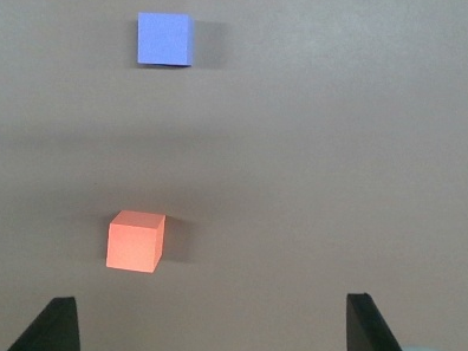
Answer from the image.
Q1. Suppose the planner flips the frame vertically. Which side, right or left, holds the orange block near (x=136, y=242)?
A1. Left

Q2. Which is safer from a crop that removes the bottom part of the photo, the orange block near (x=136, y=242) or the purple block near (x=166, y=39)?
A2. The purple block

